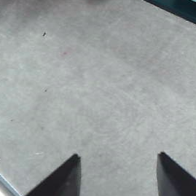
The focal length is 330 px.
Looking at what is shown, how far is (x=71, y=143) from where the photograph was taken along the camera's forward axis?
34.1 centimetres

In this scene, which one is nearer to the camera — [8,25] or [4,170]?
[4,170]

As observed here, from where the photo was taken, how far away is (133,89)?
1.109ft

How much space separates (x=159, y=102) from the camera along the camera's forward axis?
12.74 inches

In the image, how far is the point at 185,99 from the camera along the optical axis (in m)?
0.315

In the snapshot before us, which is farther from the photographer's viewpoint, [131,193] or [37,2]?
[37,2]

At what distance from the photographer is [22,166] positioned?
1.152 feet

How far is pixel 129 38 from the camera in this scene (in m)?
0.362

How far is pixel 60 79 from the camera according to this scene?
1.226 ft

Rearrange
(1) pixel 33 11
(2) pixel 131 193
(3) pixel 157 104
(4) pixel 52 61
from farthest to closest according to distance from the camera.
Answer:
(1) pixel 33 11 > (4) pixel 52 61 > (3) pixel 157 104 > (2) pixel 131 193

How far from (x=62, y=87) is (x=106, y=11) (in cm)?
10.6

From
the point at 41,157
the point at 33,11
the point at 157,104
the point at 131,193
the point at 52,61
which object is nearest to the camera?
the point at 131,193

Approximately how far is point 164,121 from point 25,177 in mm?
152

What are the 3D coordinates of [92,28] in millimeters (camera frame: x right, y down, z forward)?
(-7, -83, 385)

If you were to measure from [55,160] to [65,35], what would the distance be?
0.148 meters

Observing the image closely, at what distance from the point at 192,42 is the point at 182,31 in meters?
0.017

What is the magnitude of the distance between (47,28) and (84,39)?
55mm

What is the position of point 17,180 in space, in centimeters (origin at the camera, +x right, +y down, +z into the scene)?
(-8.3, 8.5, 34.7)

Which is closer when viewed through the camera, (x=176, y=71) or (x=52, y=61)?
(x=176, y=71)

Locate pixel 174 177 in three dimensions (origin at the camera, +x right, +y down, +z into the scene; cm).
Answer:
(2.3, 2.4, 10.0)

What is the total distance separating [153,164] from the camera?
0.999 ft

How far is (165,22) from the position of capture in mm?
354

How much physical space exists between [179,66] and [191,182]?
0.247m
